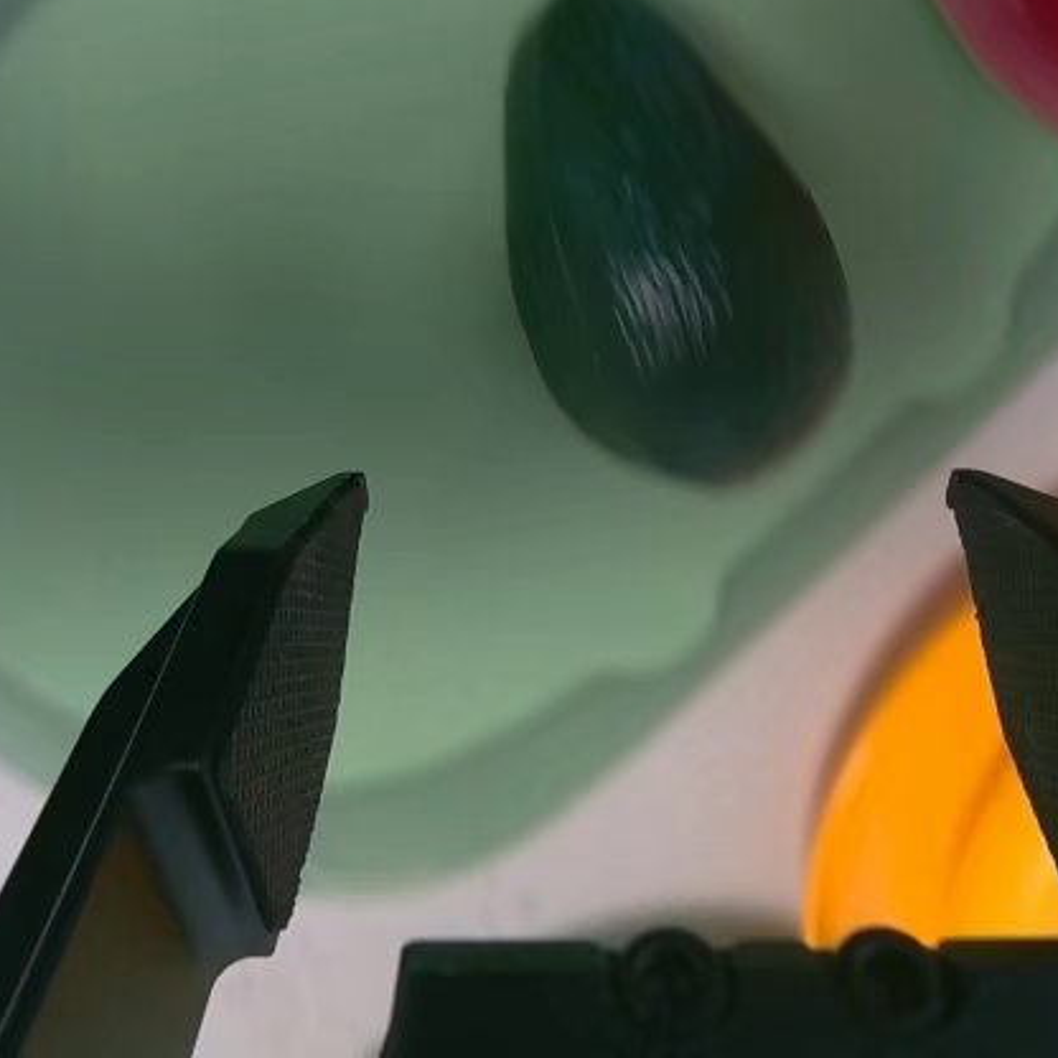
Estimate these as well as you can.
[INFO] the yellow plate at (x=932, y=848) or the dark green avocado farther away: yellow plate
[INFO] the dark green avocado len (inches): 3.4
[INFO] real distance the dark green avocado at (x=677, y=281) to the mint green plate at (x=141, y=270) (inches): 3.9
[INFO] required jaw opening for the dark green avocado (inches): 2.3
